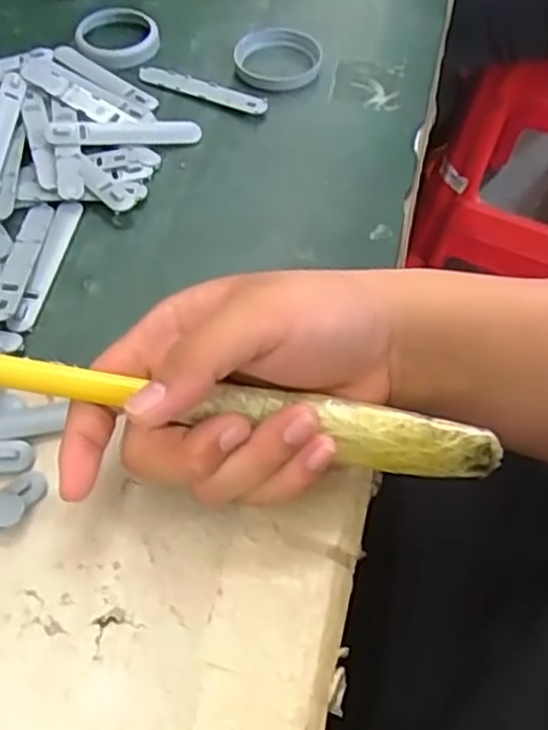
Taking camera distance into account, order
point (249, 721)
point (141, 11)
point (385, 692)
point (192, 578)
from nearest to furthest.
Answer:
point (249, 721) < point (192, 578) < point (385, 692) < point (141, 11)

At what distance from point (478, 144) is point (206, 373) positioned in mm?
972

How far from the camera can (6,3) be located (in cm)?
55.5

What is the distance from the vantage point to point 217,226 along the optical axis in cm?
42.5

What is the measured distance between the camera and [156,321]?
30.6 cm

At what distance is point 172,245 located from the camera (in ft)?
1.38

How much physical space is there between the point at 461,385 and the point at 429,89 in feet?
0.80

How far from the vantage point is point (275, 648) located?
298 mm

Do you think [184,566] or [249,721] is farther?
[184,566]

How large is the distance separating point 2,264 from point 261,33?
0.823 feet

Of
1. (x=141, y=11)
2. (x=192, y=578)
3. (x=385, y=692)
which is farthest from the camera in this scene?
(x=141, y=11)

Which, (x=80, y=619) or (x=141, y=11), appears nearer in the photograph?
(x=80, y=619)

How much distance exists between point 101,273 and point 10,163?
0.09m

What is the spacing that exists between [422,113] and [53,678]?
389 mm

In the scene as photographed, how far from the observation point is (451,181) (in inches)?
47.08

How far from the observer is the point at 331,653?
0.981ft

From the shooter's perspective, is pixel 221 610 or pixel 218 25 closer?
pixel 221 610

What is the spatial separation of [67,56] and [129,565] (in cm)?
36.3

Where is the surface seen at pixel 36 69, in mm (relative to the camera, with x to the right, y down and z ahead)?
(-151, -188, 468)

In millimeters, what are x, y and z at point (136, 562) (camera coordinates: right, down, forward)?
(-57, 82, 312)

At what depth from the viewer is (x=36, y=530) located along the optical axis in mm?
318

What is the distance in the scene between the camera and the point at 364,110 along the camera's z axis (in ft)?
1.60

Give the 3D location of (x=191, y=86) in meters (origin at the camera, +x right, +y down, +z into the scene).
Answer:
(-0.054, -0.185, 0.492)
